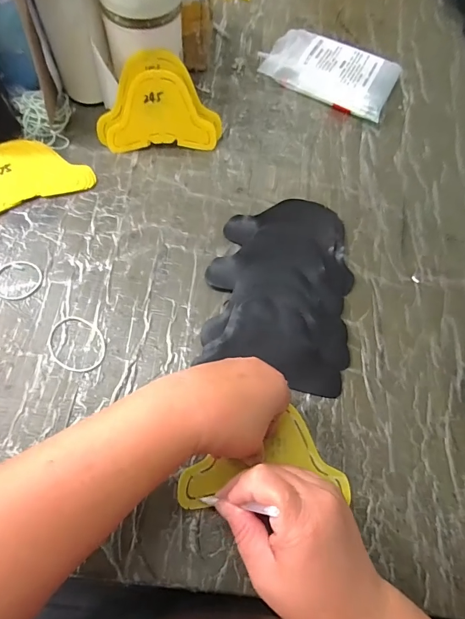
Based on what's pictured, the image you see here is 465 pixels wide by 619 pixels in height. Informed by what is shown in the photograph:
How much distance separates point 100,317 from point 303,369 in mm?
204

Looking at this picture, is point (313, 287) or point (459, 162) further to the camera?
point (459, 162)

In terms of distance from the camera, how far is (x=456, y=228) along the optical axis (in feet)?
1.46

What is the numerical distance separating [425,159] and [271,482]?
1.471ft

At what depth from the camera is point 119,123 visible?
44.8 centimetres

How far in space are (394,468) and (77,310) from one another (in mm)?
331

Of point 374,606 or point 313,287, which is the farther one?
point 313,287

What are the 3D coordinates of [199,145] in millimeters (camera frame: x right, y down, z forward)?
(-40, -202, 472)

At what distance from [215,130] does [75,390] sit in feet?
1.11

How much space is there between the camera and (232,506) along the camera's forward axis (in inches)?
10.27

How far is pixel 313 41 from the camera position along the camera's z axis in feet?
1.73

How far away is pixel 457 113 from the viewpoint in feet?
1.69

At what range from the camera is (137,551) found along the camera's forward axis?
30.1 centimetres

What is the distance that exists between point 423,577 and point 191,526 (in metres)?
0.19

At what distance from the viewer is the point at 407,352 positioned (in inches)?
15.14

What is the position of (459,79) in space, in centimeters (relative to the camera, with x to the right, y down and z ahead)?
(32.5, -33.0, 55.0)

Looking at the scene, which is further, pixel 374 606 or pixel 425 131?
pixel 425 131

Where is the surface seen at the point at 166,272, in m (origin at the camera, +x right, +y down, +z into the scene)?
(-0.070, -0.039, 0.406)

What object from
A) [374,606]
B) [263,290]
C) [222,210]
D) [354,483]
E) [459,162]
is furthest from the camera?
[459,162]

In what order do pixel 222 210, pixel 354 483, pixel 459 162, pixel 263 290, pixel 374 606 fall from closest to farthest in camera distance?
1. pixel 374 606
2. pixel 354 483
3. pixel 263 290
4. pixel 222 210
5. pixel 459 162

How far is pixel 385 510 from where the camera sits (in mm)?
324

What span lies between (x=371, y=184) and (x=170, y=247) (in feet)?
0.84

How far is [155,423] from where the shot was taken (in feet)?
0.78
